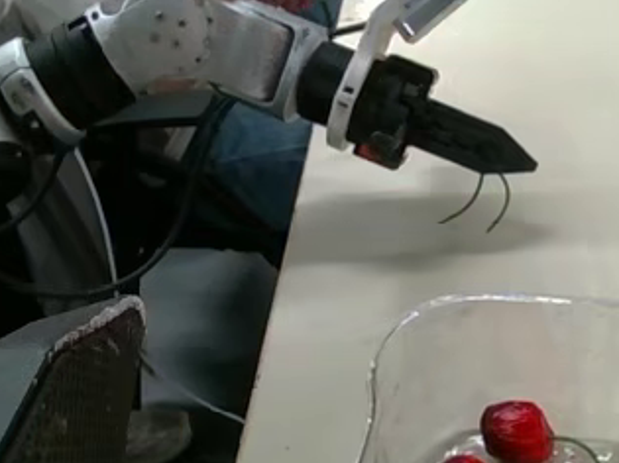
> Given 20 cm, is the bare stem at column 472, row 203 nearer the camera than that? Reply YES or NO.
NO.
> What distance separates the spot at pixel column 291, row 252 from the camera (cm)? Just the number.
48.8
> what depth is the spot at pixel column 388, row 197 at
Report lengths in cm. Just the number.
50.6
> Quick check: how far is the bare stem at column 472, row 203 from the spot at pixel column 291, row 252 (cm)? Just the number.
11.7
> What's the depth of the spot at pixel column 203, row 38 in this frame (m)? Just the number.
0.452
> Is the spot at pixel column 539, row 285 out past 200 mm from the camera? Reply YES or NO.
YES.
